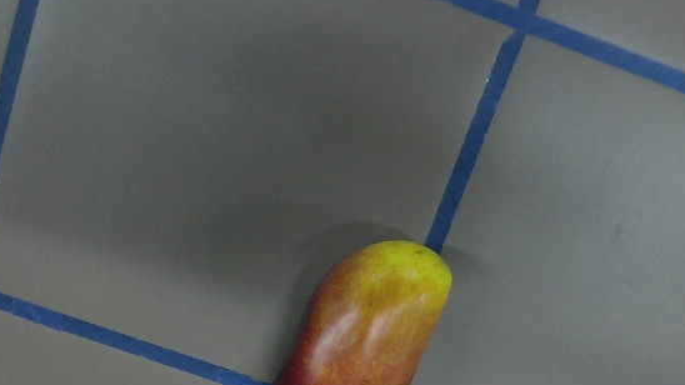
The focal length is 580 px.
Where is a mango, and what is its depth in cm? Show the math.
Location: (375, 308)
Edge pixels: (304, 322), (415, 372)
Size in the image = √((415 - 304)² + (372 - 322)²) = 122 px
Real size ≈ 5.9 cm
Depth = focal length × real size / size in the image = 580 × 5.9 / 122 = 28.0 cm
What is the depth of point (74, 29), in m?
0.294
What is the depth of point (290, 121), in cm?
30.1
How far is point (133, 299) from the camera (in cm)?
31.8
